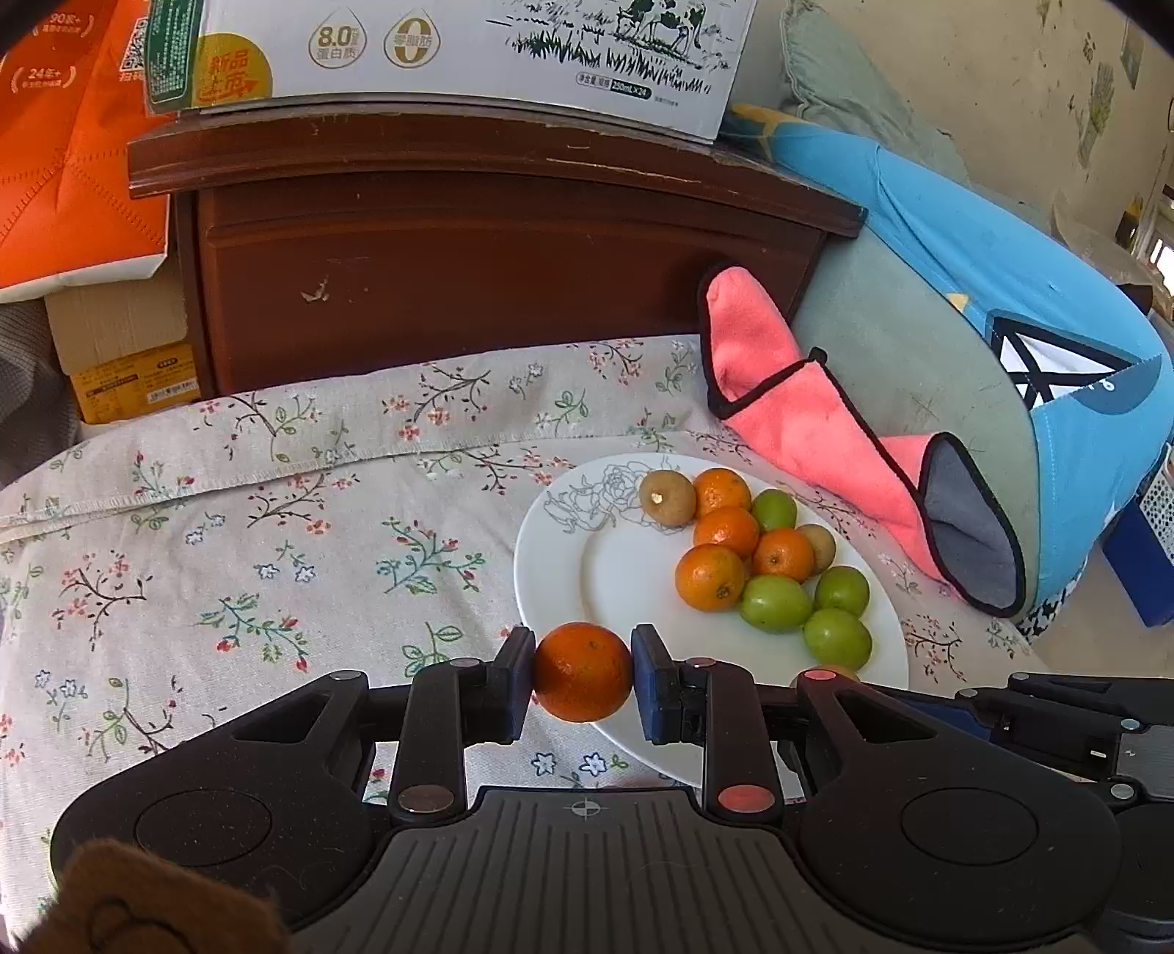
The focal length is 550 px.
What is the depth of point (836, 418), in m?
0.369
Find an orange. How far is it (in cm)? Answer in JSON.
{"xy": [581, 671], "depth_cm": 13.8}
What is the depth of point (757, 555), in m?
0.265
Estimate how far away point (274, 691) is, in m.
0.177
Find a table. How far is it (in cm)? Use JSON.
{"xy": [220, 558], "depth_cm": 21.0}
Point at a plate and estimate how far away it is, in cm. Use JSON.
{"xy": [557, 565], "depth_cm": 23.9}
